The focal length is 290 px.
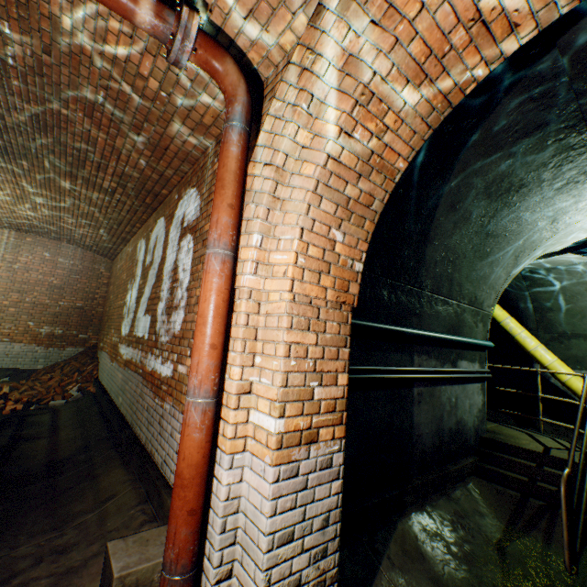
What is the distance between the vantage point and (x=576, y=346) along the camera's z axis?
317 inches

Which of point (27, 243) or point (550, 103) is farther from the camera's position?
point (27, 243)

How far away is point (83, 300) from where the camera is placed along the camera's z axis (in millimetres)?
9852

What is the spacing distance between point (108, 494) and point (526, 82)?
5773 millimetres

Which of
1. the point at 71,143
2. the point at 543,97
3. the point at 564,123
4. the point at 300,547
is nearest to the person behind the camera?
the point at 300,547

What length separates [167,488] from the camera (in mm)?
2756

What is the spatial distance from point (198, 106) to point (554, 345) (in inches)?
417

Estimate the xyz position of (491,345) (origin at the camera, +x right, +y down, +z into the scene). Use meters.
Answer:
(3.69, 0.97, 5.48)

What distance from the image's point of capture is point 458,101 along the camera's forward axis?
76.4 inches

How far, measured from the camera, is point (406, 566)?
2.85 metres

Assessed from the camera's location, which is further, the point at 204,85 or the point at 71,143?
the point at 71,143

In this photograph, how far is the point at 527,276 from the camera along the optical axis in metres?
8.12

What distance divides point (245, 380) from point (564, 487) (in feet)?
12.1

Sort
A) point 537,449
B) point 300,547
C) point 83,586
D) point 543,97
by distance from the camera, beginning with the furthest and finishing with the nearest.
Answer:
point 537,449 → point 543,97 → point 83,586 → point 300,547

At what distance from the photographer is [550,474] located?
14.0ft

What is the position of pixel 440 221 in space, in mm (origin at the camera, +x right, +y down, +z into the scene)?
(1899, -929, 3787)

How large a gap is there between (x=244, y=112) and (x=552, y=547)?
5759mm

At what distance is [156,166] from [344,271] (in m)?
3.65

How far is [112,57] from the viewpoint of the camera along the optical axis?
9.29 feet

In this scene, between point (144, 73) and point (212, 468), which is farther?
point (144, 73)

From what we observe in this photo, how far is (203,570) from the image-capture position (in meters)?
1.90

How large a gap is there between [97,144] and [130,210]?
1.98m

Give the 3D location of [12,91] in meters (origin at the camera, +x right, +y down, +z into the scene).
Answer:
(-3.31, -2.38, 3.45)
